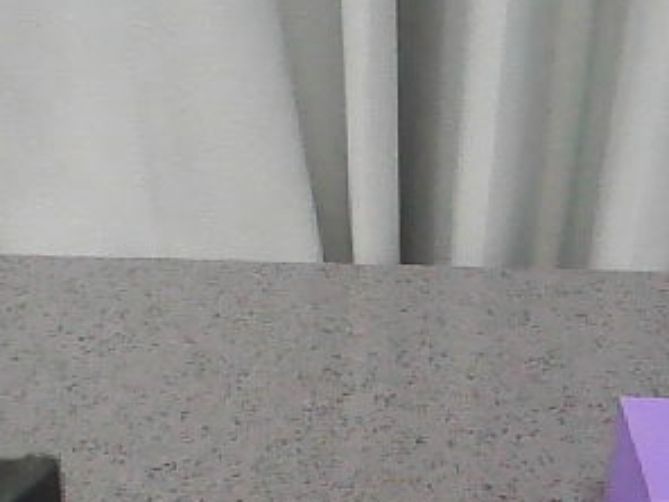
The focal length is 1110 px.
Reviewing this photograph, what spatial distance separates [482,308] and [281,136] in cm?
14.3

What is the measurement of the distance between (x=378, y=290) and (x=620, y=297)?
13.3cm

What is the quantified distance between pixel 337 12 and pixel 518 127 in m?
0.118

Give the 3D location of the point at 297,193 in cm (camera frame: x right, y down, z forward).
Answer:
(-2.1, -3.2, 62.0)

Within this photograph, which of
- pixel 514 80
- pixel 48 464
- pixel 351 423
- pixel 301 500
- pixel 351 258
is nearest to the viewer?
pixel 48 464

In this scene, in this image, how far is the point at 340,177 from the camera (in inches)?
25.00

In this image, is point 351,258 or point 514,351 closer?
point 514,351

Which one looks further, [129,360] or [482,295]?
[482,295]

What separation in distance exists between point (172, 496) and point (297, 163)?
0.221 metres

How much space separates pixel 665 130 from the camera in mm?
592

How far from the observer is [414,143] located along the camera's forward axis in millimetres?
632

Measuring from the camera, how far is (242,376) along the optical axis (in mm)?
534

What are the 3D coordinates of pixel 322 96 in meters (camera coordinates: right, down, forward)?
(-0.007, -0.086, 0.618)

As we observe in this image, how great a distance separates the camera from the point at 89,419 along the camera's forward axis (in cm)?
50.4

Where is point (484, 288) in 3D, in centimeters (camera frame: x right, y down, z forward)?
(8.3, 2.1, 60.9)

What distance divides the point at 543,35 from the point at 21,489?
538mm

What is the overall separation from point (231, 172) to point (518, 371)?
0.193 m

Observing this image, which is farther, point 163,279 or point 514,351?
point 163,279

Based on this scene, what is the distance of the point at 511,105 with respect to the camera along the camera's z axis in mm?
601

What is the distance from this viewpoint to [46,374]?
1.757 ft

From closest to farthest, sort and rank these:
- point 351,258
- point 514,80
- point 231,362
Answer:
point 231,362 → point 514,80 → point 351,258

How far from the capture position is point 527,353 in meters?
0.550

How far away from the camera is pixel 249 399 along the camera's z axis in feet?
1.697
